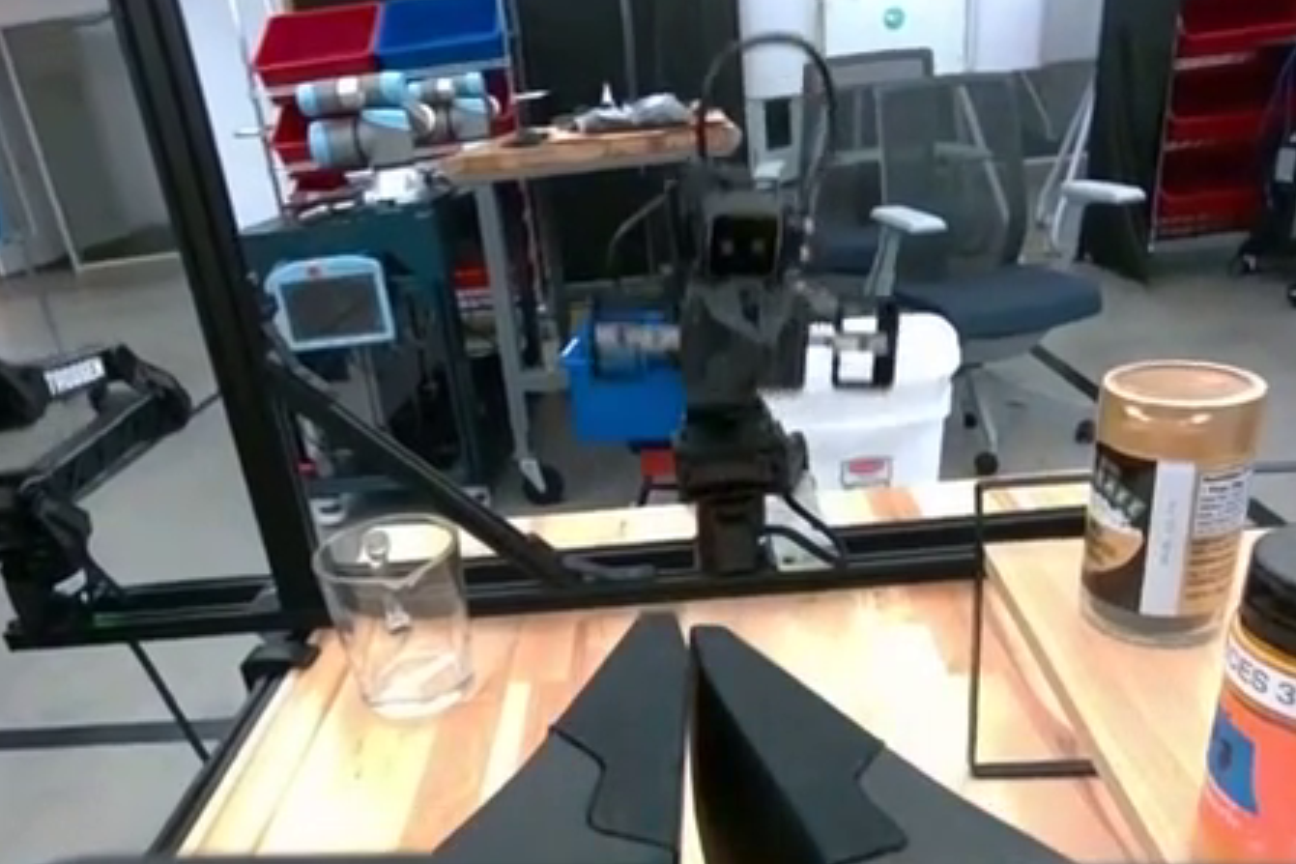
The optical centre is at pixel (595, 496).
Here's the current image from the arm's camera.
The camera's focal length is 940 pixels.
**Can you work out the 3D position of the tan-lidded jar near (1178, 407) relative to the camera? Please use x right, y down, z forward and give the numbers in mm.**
[227, -37, 366]

